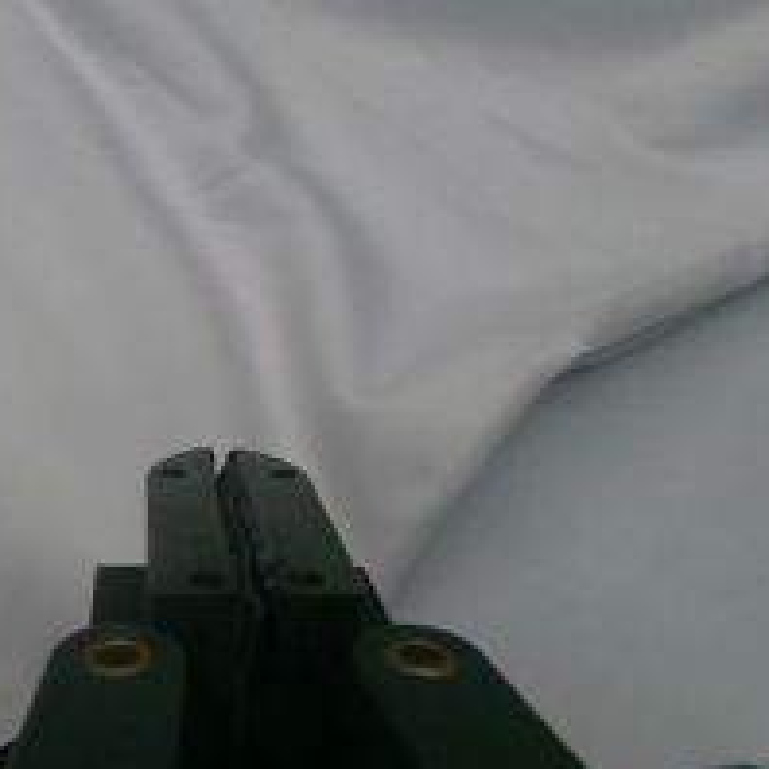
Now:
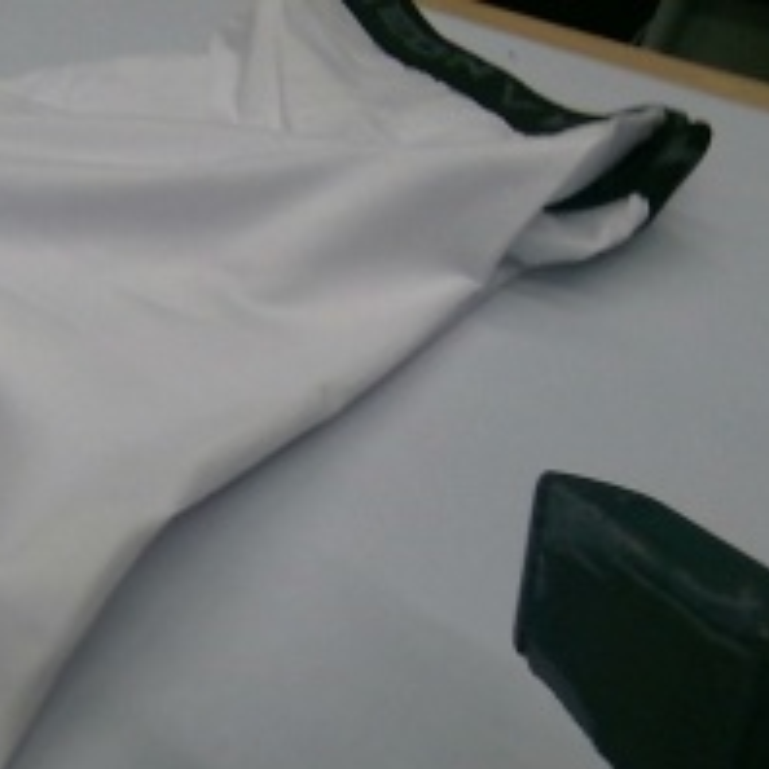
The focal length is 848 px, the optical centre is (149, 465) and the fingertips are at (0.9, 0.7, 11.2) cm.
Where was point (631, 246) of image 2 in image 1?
out of view
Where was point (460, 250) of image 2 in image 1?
out of view
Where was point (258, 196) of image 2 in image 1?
[661, 21]
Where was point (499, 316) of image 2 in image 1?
out of view
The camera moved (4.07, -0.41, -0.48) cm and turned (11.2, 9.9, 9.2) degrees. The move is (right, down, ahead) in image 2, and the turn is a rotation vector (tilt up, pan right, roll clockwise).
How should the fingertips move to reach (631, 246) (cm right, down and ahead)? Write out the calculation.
Same point in image 1: out of view, so can't triangulate
Depth by eye ~ 25.5 cm
Right of the camera ~ 14.6 cm
Down from the camera ~ -6.7 cm
From the fingertips = (right, down, depth) - fingertips = (14.6, -6.7, 25.5) - (0.9, 0.7, 11.2) = (13.7, -7.4, 14.3) cm
Between the fingers? no
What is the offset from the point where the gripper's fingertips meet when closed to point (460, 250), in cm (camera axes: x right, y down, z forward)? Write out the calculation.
Same point in image 1: out of view, so can't triangulate
Depth by eye ~ 22.9 cm
Right of the camera = (x - centre x) * depth / focal length = (460 - 149) * 22.9 / 848 = 8.4 cm
Down from the camera = (y - centre y) * depth / focal length = (250 - 465) * 22.9 / 848 = -5.8 cm
From the fingertips = (right, down, depth) - fingertips = (8.4, -5.8, 22.9) - (0.9, 0.7, 11.2) = (7.5, -6.5, 11.7) cm
Between the fingers? no
